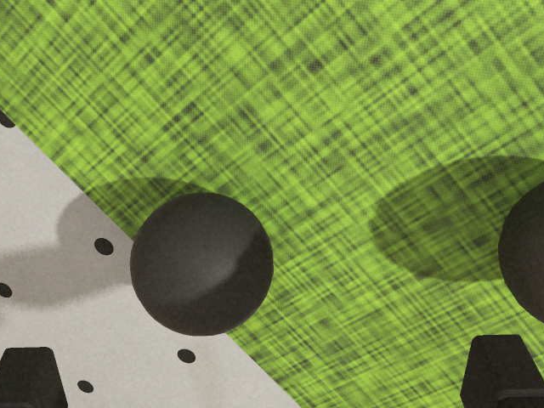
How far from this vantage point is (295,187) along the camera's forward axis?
204 mm

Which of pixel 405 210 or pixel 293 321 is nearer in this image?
pixel 405 210

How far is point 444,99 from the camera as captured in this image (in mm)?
179

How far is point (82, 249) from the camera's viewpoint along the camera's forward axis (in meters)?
0.238

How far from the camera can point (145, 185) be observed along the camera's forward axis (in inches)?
8.52

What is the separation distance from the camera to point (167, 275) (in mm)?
177

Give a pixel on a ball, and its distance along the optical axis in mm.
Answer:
(201,264), 175 mm

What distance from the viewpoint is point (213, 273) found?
17.6 centimetres

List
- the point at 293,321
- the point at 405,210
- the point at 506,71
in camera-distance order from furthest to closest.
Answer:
the point at 293,321 > the point at 405,210 > the point at 506,71

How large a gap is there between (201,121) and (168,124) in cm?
1.2

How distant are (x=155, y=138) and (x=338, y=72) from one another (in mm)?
66

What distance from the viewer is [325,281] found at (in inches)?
8.70

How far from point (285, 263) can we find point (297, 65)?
0.073 metres

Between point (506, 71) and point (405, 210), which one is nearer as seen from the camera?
point (506, 71)

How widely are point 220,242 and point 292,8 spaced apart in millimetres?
70

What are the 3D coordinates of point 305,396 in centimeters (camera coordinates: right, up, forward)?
(1.4, -7.9, 25.2)

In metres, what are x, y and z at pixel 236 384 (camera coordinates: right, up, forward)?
(-0.015, -0.076, 0.258)

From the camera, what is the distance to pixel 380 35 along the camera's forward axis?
17.4cm
